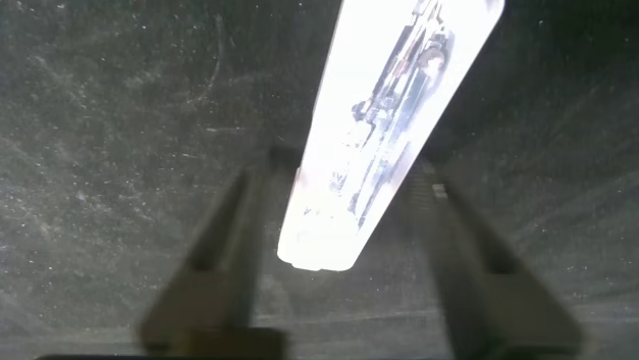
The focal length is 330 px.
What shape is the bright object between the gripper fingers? It is a long, narrow rectangle with slightly rounded corners.
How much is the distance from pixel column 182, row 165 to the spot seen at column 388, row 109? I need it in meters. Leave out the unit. 0.081
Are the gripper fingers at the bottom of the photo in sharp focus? No, the gripper fingers look quite blurry.
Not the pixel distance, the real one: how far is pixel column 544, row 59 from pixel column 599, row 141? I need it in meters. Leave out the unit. 0.040
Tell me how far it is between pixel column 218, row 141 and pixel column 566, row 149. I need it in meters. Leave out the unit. 0.120
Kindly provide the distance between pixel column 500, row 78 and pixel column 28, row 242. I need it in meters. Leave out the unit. 0.231
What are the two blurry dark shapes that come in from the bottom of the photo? They look like the two fingers of the gripper.
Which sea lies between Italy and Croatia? The Adriatic Sea lies between Italy and Croatia.
